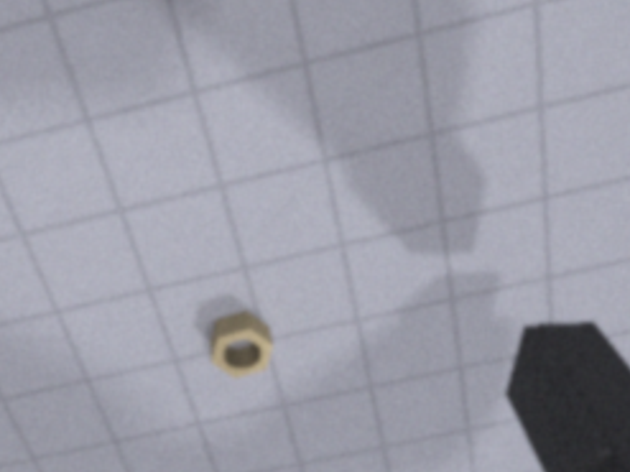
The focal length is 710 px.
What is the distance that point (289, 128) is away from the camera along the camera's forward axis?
108mm

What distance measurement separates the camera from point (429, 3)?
10.1cm

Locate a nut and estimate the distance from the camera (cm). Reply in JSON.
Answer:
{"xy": [241, 355], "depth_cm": 12.9}

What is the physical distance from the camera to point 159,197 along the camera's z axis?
0.110m

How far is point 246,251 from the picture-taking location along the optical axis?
119 mm

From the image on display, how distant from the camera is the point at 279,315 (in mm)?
128

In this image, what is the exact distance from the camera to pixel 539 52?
0.109 meters

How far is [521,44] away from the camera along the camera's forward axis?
0.107 m
